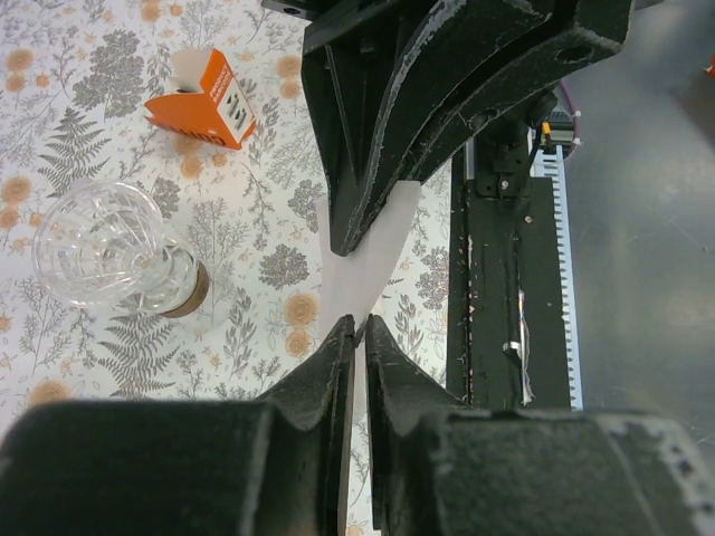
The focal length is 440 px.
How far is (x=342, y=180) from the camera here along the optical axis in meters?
0.172

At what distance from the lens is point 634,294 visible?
20.87 inches

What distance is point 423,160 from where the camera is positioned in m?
0.146

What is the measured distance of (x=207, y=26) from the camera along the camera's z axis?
0.656m

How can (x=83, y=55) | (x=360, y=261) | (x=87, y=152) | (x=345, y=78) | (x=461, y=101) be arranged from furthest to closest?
1. (x=83, y=55)
2. (x=87, y=152)
3. (x=360, y=261)
4. (x=345, y=78)
5. (x=461, y=101)

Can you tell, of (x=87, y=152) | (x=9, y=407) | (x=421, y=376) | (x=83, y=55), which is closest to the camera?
(x=421, y=376)

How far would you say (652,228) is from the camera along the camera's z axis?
1.813ft

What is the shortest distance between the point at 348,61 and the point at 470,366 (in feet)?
1.406

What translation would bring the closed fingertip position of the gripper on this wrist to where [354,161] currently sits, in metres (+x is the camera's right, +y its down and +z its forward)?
(-0.001, -0.058, 0.008)

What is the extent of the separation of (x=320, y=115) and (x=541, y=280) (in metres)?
0.441

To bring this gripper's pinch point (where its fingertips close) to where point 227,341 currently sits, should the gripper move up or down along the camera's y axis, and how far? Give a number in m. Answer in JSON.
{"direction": "down", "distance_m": 0.067}

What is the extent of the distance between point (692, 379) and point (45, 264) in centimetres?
66.2

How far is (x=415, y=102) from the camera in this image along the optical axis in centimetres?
12.3

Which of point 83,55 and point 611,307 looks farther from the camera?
point 83,55

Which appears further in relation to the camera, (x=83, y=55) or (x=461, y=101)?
(x=83, y=55)

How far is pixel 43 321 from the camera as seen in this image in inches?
21.18

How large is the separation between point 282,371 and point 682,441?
511mm

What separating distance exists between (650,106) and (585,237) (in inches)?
8.84

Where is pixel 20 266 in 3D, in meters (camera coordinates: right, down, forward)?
(-0.443, -0.004, 0.558)

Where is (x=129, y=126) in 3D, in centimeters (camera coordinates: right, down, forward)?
(-33.1, -20.1, 61.1)

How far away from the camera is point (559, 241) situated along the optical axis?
1.804 feet

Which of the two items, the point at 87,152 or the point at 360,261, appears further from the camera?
the point at 87,152

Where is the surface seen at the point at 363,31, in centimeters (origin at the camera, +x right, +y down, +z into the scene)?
(0.0, -7.2, 13.3)

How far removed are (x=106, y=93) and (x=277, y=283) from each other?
38.9 cm

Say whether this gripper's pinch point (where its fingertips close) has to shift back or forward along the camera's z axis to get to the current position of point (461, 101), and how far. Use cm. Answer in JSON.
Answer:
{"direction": "back", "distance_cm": 2.2}

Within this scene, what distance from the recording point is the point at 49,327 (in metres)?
0.535

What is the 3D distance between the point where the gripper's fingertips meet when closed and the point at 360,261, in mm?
34
